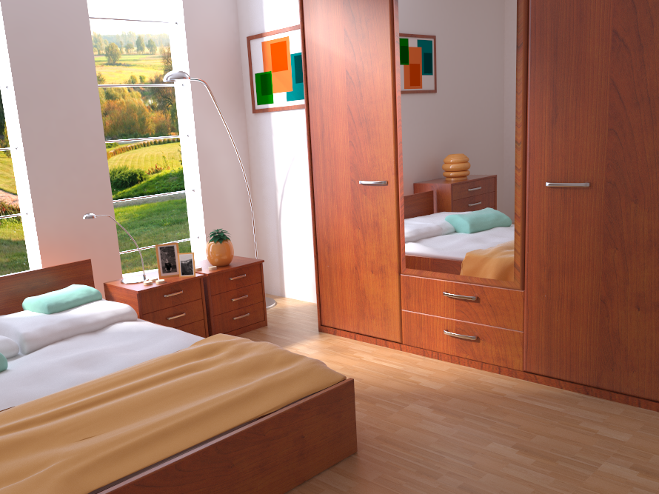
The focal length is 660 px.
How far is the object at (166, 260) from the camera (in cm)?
378.3
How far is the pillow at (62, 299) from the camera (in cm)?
344.6
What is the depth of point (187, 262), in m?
3.73
